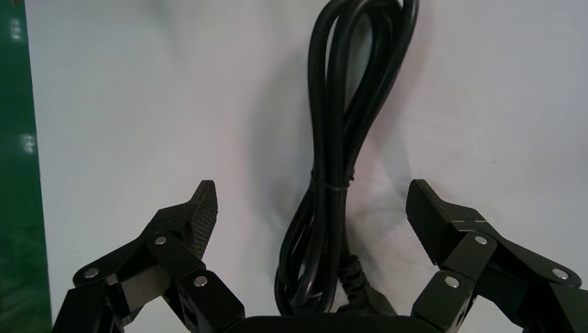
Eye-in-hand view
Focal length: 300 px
What's the distance from my viewpoint to pixel (80, 30)? 220 mm
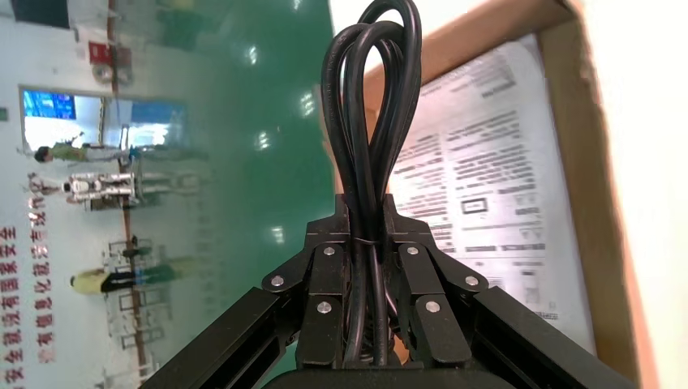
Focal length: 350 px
What's the distance from my viewpoint to pixel (438, 331)? 83 mm
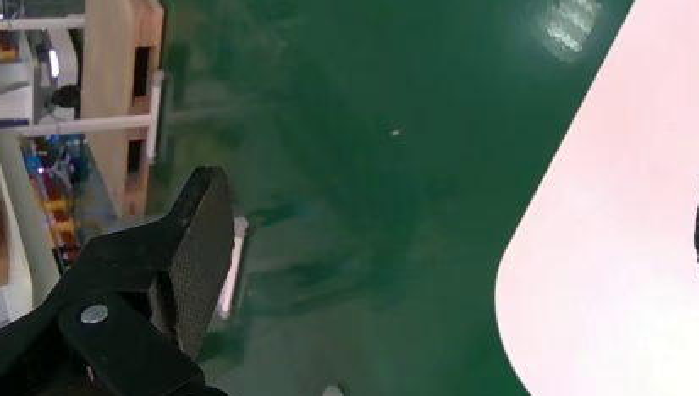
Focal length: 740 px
What's the distance from my viewpoint to pixel (156, 286)? 122 mm
